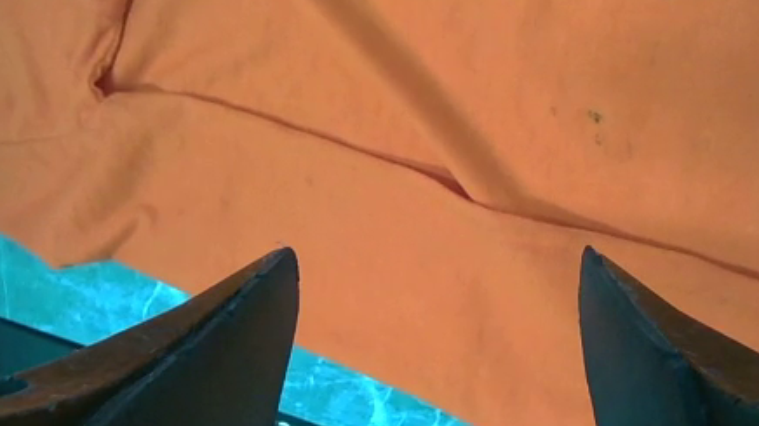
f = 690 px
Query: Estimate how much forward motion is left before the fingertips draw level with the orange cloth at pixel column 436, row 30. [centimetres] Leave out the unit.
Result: 12.3
